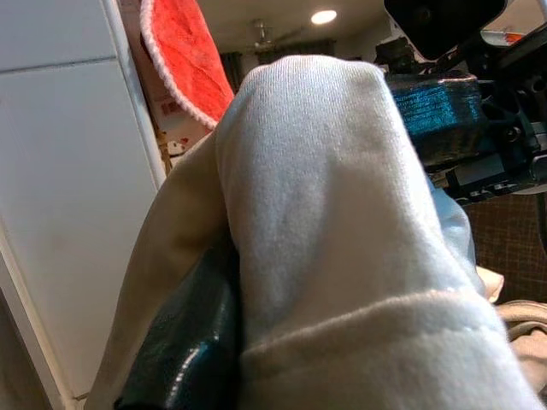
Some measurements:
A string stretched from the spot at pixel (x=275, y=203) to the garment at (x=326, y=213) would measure 0.01 meters.
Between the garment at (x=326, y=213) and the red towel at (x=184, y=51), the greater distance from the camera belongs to the red towel.
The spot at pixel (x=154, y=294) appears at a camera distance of 0.10 meters.
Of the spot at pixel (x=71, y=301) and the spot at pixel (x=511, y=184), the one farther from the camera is the spot at pixel (x=71, y=301).
